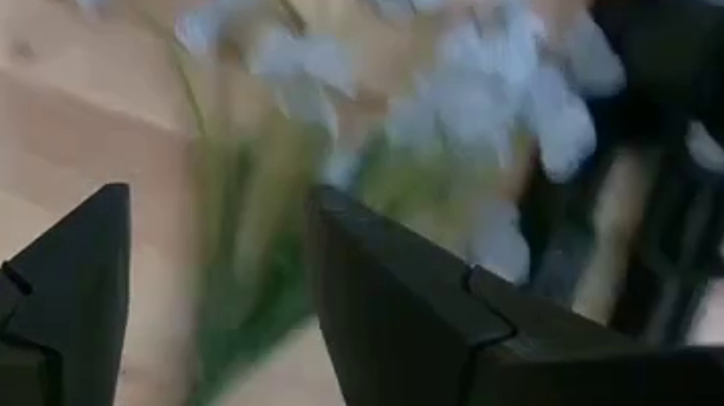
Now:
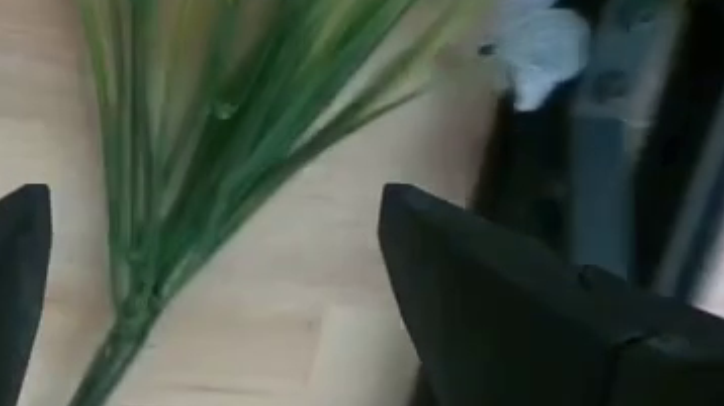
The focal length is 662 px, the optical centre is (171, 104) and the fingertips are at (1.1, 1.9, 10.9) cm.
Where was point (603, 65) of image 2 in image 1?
[547, 275]
